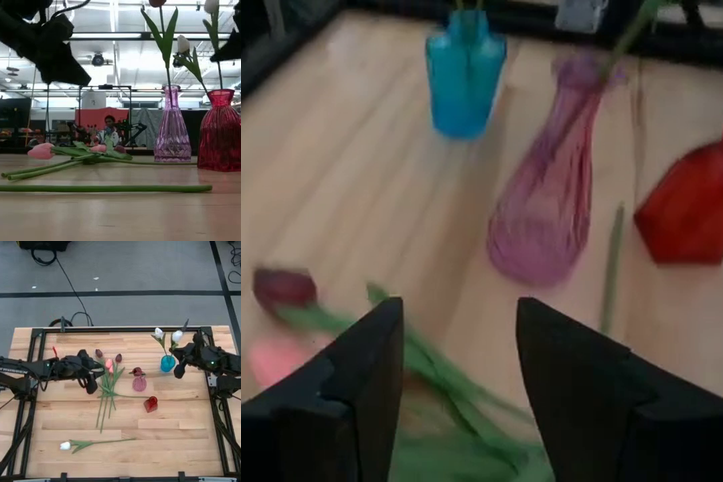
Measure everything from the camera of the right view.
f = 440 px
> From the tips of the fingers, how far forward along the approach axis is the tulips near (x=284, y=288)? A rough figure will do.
Around 15 cm
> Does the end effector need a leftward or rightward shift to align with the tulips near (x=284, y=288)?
Left
